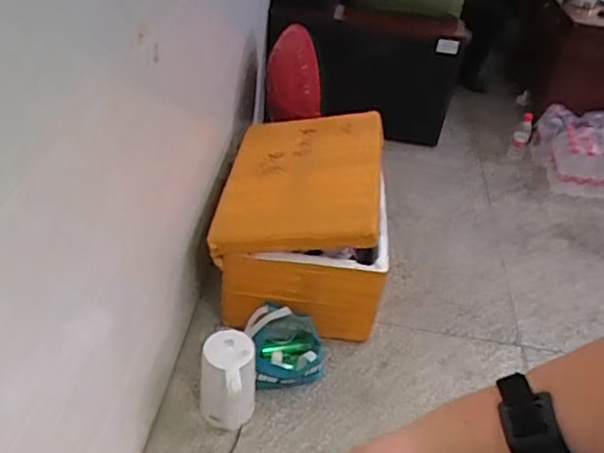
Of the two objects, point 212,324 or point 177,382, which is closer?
point 177,382

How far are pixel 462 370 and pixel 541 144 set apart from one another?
4.749 ft

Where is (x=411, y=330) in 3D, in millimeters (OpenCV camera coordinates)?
(342, 324, 1847)

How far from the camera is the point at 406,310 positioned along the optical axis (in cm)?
193.3

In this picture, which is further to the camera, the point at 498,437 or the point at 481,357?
the point at 481,357

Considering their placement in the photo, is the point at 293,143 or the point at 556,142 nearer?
the point at 293,143

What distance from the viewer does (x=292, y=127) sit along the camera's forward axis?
78.82 inches

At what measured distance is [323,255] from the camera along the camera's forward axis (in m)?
1.61

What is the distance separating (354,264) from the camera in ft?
5.37

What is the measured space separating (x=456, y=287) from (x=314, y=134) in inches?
28.26

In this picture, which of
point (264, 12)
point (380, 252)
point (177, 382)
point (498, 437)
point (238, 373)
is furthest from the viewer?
point (264, 12)

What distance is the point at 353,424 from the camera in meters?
1.59

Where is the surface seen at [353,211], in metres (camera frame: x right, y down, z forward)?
(0.141, -0.042, 1.636)

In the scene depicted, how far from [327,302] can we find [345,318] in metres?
0.08

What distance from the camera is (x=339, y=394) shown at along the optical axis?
1.65 meters

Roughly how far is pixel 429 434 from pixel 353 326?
1323 mm

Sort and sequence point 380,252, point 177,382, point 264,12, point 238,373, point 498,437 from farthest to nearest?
1. point 264,12
2. point 380,252
3. point 177,382
4. point 238,373
5. point 498,437

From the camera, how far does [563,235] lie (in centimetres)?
231.7

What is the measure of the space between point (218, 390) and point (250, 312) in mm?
270

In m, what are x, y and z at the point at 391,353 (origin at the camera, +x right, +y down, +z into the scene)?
(0.266, 0.377, 1.770)

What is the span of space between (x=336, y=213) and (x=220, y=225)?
1.022 ft

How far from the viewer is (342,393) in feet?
5.42

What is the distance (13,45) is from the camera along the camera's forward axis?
5.359 ft
